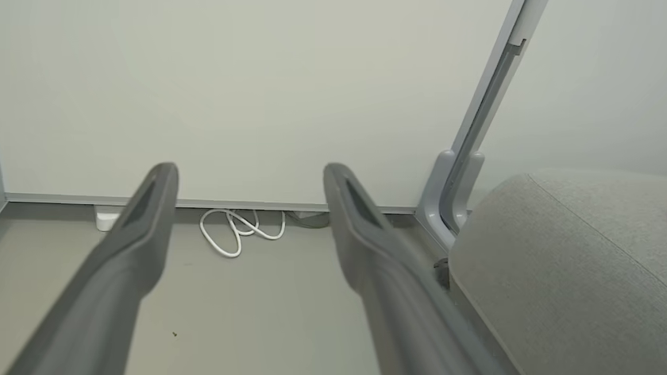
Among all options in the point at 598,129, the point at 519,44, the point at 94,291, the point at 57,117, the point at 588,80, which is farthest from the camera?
the point at 598,129

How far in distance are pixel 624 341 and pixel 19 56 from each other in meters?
0.921

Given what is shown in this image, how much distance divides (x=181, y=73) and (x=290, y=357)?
1.710 feet

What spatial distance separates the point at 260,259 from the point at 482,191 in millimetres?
587

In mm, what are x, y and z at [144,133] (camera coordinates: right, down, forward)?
(-359, -102, 687)

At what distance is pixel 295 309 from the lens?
0.742 m

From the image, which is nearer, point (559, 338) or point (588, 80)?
point (559, 338)

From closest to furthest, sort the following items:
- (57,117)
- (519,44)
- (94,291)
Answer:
(94,291)
(57,117)
(519,44)

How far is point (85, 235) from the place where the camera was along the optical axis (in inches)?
28.84

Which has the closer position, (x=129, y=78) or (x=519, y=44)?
(x=129, y=78)

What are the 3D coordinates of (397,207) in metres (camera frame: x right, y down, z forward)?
(0.152, 0.047, 0.994)

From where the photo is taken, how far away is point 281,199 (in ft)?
2.873

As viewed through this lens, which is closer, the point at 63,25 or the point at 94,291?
the point at 94,291

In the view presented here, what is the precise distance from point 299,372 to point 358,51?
22.37 inches

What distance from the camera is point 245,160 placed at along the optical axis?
790mm

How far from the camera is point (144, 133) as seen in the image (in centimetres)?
68.8

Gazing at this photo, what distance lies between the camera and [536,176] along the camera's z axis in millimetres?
676

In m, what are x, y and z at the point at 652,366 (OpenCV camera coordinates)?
(0.324, 0.182, 0.458)

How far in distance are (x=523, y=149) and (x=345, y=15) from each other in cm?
57.6

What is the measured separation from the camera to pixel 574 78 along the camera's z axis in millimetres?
922

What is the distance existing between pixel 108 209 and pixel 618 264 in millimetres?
853

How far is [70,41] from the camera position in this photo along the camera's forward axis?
0.557 m

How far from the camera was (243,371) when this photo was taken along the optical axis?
0.612 m
